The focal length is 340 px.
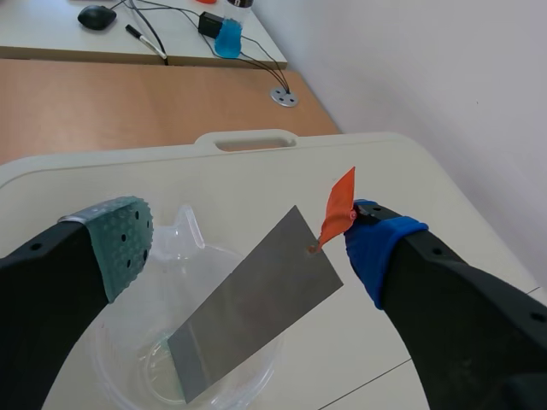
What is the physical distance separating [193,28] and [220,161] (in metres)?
0.68

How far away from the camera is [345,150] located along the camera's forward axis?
427mm

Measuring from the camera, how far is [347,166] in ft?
1.35

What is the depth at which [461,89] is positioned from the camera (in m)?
0.56

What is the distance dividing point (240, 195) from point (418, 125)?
1.506 feet

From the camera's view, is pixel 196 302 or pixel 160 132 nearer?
pixel 196 302

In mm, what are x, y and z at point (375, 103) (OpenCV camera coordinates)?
(209, -216, 724)

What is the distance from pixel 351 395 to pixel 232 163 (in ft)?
0.78

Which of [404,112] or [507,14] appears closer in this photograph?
[507,14]

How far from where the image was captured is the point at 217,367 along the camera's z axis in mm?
188

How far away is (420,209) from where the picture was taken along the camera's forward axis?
1.342ft

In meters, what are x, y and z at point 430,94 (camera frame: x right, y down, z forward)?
(0.278, -0.200, 0.611)

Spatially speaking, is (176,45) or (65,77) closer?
(65,77)

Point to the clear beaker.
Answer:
(102, 342)

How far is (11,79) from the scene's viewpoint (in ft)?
1.97

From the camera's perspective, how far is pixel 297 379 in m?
0.25

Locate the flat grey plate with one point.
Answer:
(249, 316)

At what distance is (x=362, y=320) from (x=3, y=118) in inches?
25.25

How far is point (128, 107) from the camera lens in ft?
2.14
